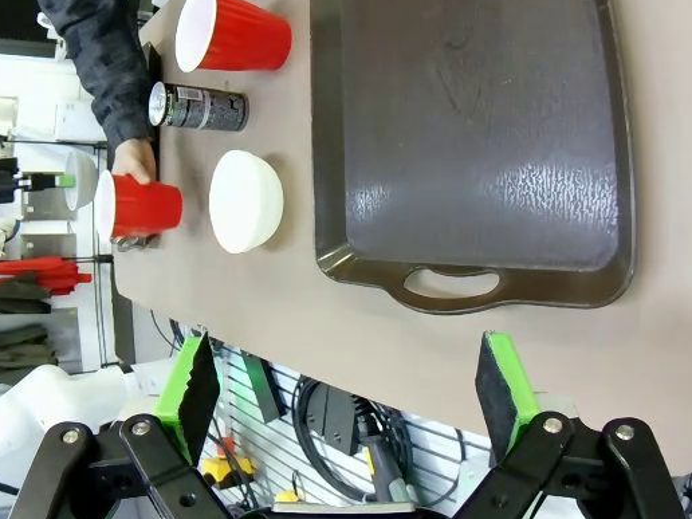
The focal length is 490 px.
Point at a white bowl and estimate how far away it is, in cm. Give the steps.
Position in the image: (246, 193)
Edges: (246, 152), (246, 251)
Span in the image = 251 - 152 = 99 px
Real span ~ 10.5 cm
Distance = focal length * real span / span in the image = 490 * 10.5 / 99 = 52.0 cm
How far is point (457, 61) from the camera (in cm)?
35.5
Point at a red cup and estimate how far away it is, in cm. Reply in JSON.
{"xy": [224, 34], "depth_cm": 45.9}
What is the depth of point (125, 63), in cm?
75.0
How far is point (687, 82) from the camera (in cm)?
22.9
